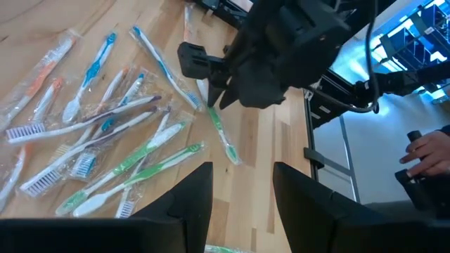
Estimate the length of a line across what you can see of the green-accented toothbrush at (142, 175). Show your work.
Physical span ≈ 19.2 cm
Edge pixels: (73, 215), (202, 142)
Span in the image = √((202 - 73)² + (215 - 142)²) = 148 px
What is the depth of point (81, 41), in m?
0.340
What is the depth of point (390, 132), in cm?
295.9
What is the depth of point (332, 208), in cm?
6.3
